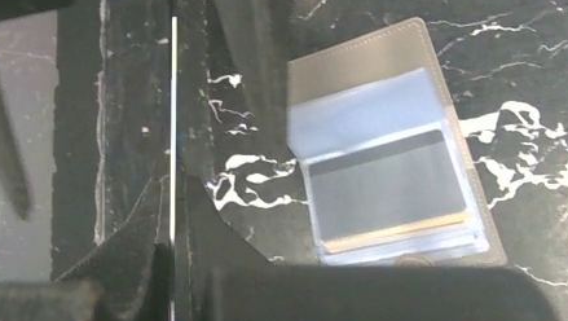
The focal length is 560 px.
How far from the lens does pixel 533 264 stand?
35.1 centimetres

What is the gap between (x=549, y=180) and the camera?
35.5cm

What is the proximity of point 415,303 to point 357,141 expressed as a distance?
0.356 meters

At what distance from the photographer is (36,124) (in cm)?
48.6

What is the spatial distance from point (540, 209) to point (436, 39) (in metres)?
0.121

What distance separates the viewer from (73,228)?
0.454m

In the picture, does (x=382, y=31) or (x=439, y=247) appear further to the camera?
(x=382, y=31)

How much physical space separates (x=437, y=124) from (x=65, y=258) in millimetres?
306

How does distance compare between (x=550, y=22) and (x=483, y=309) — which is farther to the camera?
(x=550, y=22)

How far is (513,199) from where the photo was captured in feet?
1.180

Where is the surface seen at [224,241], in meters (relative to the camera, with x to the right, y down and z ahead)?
(-0.011, 0.014, 0.098)

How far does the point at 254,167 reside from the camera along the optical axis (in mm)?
414

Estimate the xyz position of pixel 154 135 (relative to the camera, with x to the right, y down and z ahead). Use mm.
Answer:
(-106, -20, 448)

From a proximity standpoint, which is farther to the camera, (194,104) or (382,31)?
(194,104)

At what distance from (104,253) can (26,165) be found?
1.458 ft

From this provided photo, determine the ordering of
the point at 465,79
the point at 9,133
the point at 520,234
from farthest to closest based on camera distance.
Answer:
the point at 465,79, the point at 520,234, the point at 9,133

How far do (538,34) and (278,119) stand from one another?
243 mm

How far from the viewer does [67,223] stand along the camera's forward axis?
45.7cm

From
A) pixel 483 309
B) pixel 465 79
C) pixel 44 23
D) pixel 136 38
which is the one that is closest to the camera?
pixel 483 309

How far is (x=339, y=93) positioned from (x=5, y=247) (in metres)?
0.321

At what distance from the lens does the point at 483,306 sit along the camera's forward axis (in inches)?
1.40

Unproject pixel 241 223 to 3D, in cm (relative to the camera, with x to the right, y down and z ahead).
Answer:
(-3.2, 4.5, 41.0)

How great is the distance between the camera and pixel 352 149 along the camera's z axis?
388mm
